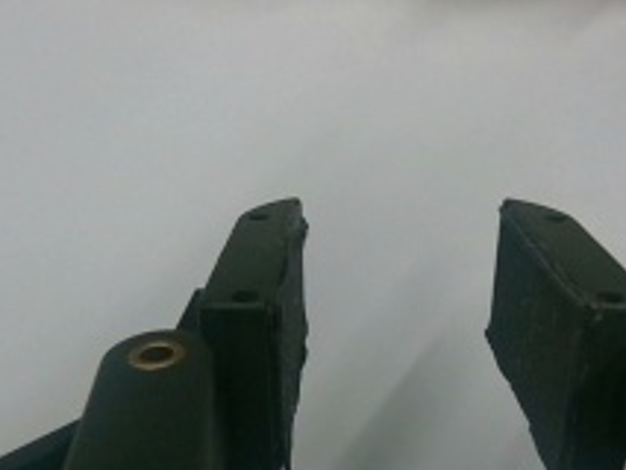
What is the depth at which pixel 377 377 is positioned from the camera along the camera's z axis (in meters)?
0.156

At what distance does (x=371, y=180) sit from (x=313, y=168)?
1.8 centimetres

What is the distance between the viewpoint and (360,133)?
0.652 ft

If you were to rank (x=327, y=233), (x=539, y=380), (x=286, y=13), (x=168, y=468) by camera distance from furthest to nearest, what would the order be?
1. (x=286, y=13)
2. (x=327, y=233)
3. (x=539, y=380)
4. (x=168, y=468)

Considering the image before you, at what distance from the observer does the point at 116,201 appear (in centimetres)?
19.1

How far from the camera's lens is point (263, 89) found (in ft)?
0.691

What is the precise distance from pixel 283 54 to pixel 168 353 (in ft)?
0.518

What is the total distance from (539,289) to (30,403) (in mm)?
128

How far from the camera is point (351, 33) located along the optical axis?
0.728 ft

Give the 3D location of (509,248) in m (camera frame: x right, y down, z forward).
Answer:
(0.032, 0.002, 0.100)

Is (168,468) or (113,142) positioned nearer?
(168,468)

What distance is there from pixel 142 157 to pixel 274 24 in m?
0.067

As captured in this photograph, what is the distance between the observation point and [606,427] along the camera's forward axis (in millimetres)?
79

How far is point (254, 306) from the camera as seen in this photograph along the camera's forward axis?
0.264 ft

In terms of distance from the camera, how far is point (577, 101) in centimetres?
20.1

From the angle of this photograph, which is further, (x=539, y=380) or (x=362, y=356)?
(x=362, y=356)

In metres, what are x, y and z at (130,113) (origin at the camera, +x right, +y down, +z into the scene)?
(-0.057, -0.038, 0.208)

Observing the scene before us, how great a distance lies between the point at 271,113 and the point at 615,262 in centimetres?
13.8

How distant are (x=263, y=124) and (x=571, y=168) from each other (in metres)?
0.095

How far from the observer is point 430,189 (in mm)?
186

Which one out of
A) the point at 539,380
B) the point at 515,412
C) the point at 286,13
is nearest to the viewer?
the point at 539,380

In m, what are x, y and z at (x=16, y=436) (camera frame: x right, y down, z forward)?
(-0.071, 0.048, 0.155)

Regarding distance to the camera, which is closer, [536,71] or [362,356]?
[362,356]
